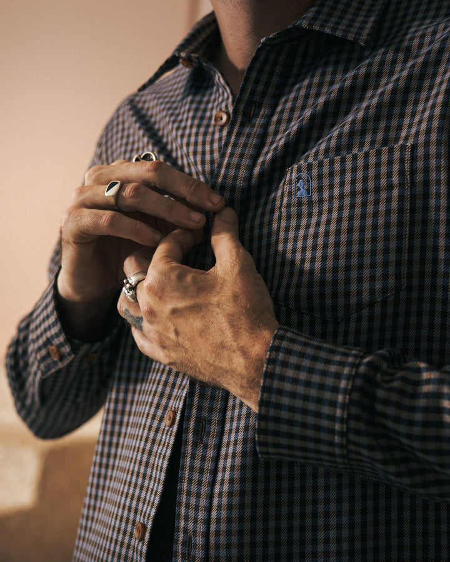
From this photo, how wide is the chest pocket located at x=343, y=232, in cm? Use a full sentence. A grasp on the chest pocket located at x=343, y=232 requires a jaw opening of about 11.9 centimetres.
